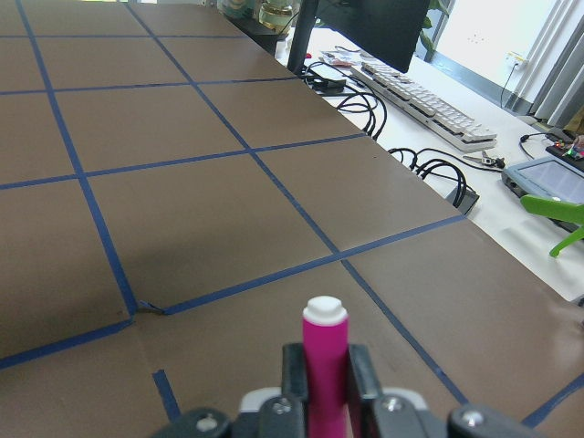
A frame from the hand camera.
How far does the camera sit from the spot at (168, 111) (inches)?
about 27.5 in
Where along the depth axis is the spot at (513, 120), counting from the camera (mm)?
about 1179 mm
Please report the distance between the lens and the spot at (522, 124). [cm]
about 117.4 cm
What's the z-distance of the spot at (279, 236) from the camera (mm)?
about 517 mm
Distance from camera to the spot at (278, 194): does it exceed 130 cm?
nope
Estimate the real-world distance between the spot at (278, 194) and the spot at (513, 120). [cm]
about 89.9 cm
